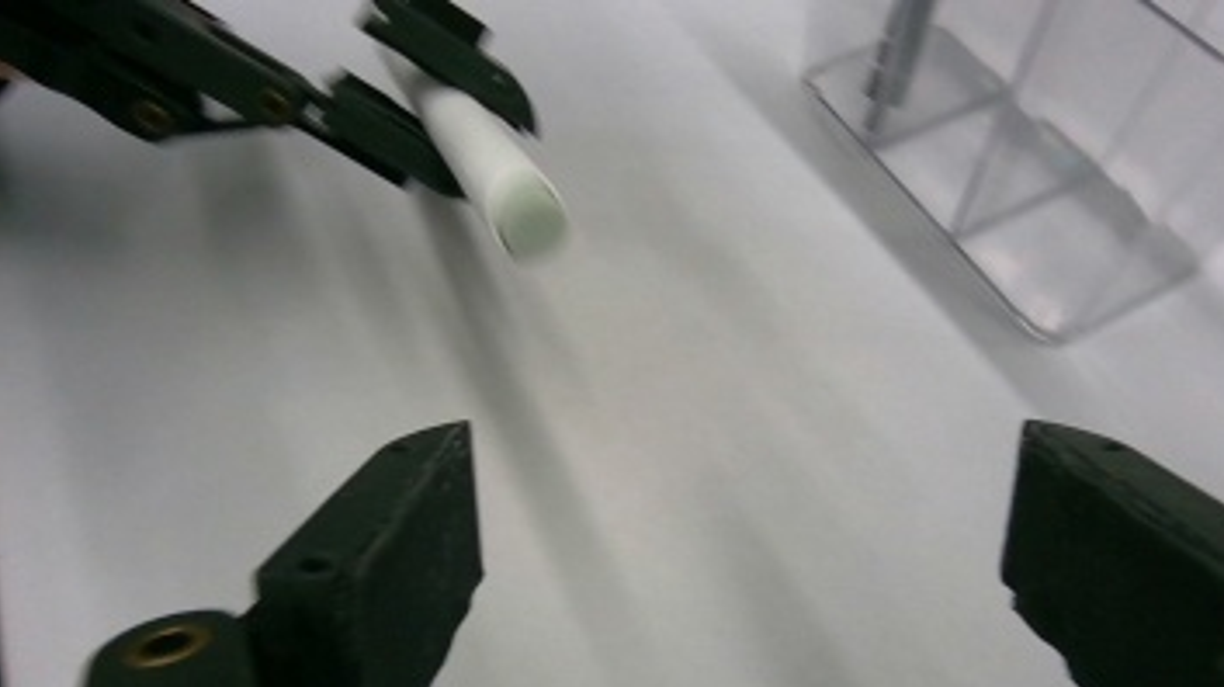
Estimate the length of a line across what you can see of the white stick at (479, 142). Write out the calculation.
True size ≈ 1.2 cm
Opposite edges: (451, 164), (504, 125)
Size in the image = √((504 − 451)² + (164 − 125)²) = 66 px
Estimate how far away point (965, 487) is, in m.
0.185
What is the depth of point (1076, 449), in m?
0.084
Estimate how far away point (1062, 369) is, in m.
0.199
